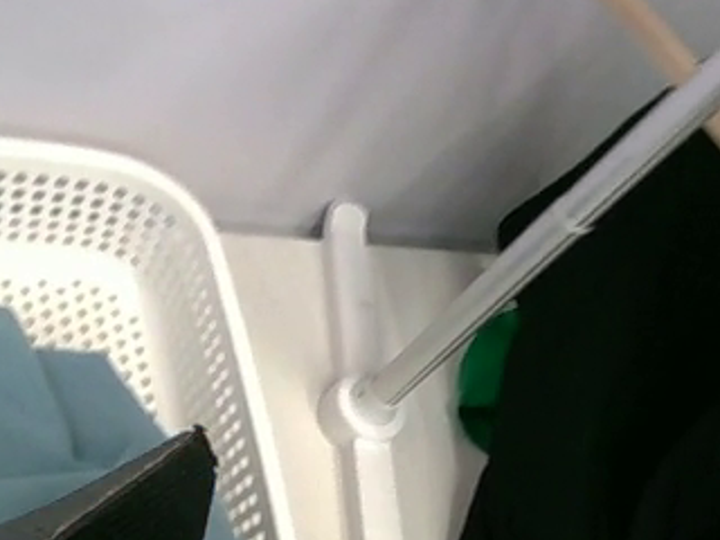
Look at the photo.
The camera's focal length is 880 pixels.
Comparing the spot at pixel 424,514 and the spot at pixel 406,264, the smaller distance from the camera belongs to the spot at pixel 424,514.
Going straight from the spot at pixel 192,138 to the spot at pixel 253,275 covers 11.5 centimetres.
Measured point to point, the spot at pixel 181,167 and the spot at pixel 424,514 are 30.3 centimetres apart.
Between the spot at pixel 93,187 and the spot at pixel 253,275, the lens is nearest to the spot at pixel 93,187.
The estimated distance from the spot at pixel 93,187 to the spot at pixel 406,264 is 27.0 centimetres.
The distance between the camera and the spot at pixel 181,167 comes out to 65.8 centimetres.
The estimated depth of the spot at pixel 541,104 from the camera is 68.1 centimetres.
